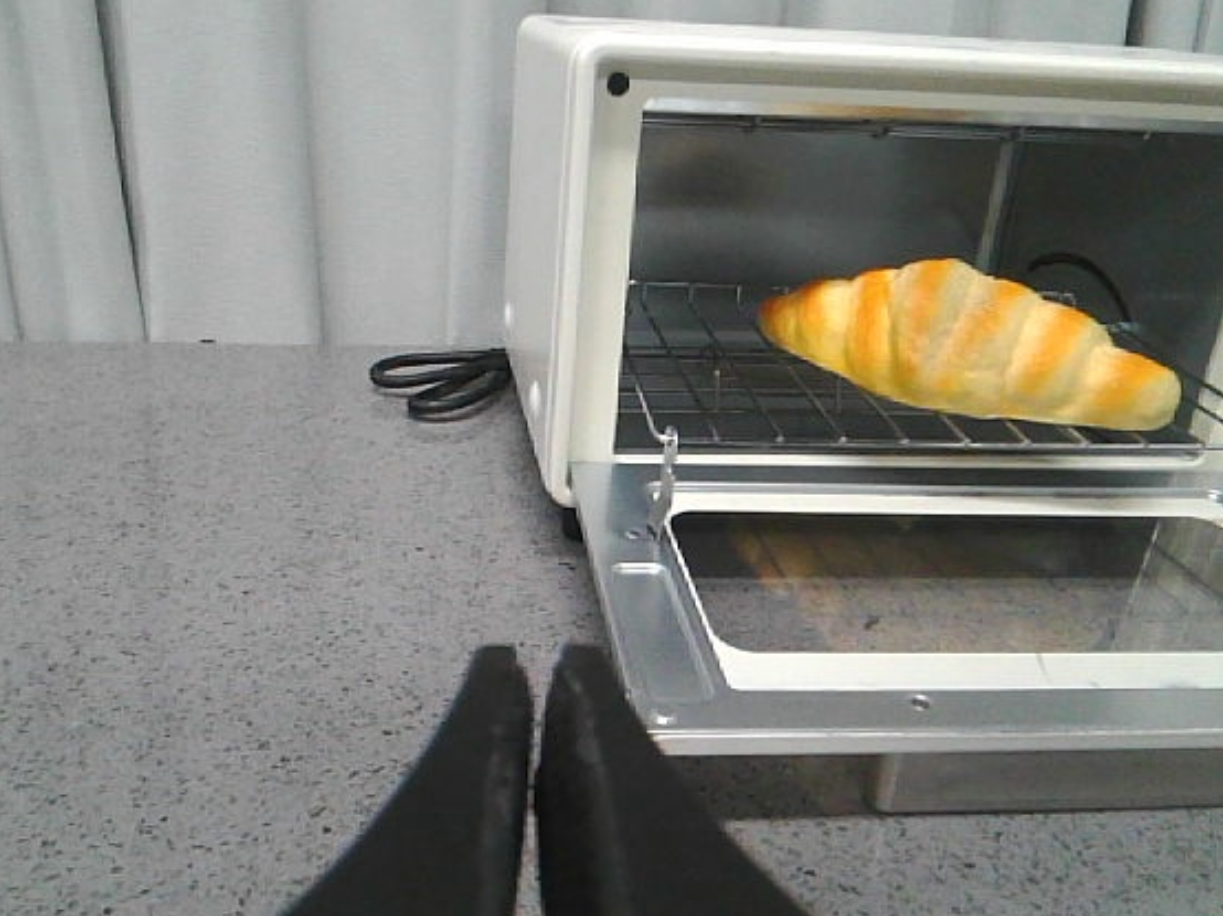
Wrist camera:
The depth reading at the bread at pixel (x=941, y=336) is 40.7 cm.
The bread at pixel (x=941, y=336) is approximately 5.3 cm in width.
